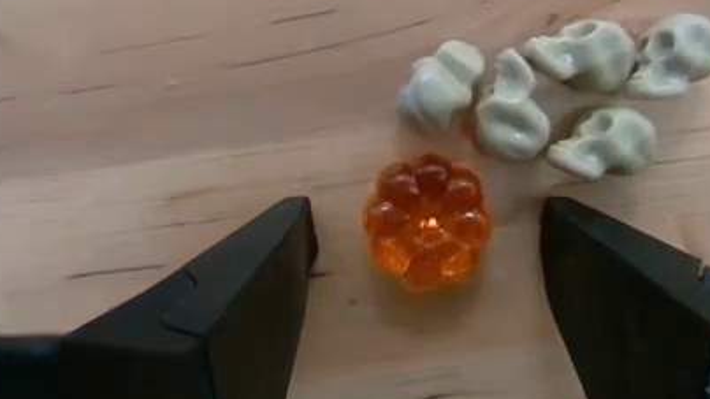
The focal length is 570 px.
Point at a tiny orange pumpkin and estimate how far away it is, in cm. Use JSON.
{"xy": [424, 222], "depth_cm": 9.9}
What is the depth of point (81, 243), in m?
0.11
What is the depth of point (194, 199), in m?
0.11
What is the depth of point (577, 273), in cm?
8.8
